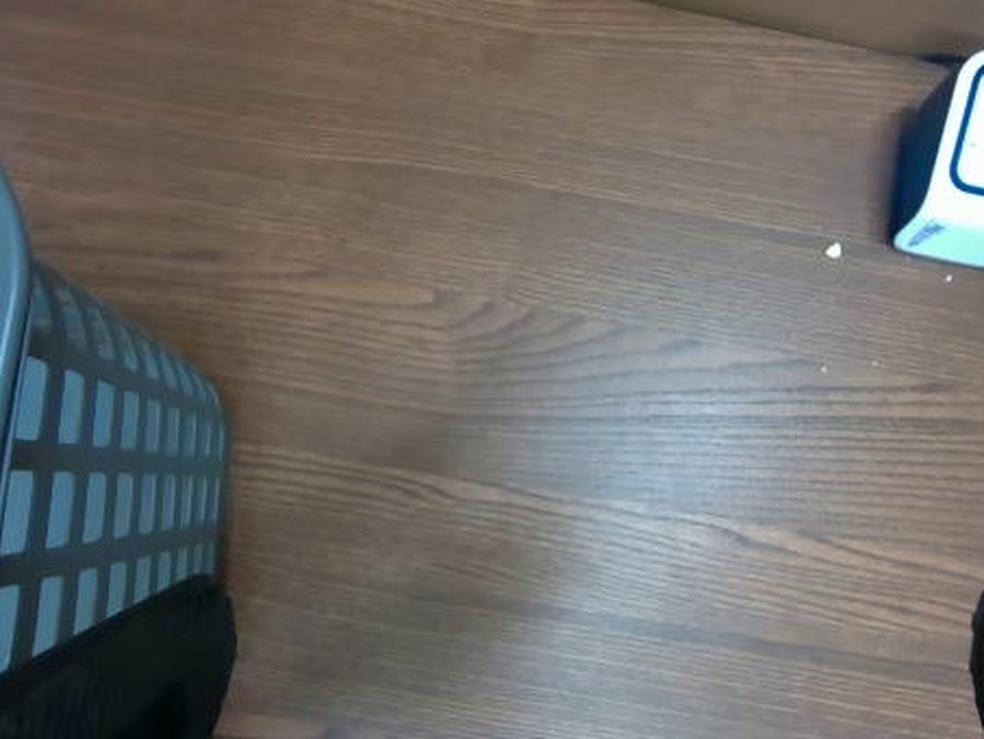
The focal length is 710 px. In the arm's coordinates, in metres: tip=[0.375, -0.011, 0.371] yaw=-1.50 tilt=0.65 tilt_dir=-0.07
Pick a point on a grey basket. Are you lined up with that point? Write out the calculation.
Grey basket: at (59, 420)
Where the gripper would land if it went straight down: (523, 527)
Error right in the picture ≈ -0.166 m
Error up in the picture ≈ 0.041 m
Picture right, in the arm's axes = (cos(yaw), sin(yaw)) = (cos(-1.50), sin(-1.50)) = (0.071, -0.997)
Picture up, in the arm's axes = (-sin(yaw), cos(yaw)) = (0.997, 0.071)
Move = error right * picture right + error up * picture up = -0.166 * (0.071, -0.997) + 0.041 * (0.997, 0.071) = (0.029, 0.168) m
Goal = tip + move = (0.375, -0.011) + (0.029, 0.168) = (0.404, 0.157) m
Distance to move = sqrt(0.029^2 + 0.168^2) = 0.170 m
Lined up (within 0.02 m)? 0.170 >= 0.02, so no
